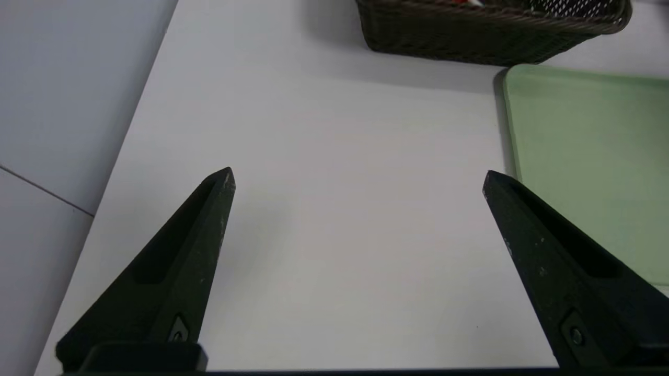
Range to the point at (313, 235)? Answer: Approximately 326 millimetres.
The point at (281, 126) is less than 700 millimetres from camera, true? Answer: Yes.
How far apart are the point at (465, 85) and the point at (75, 229) in real space, point to point? Answer: Approximately 450 millimetres.
what is distance of the point at (160, 296) to the camera Answer: Approximately 69 millimetres.
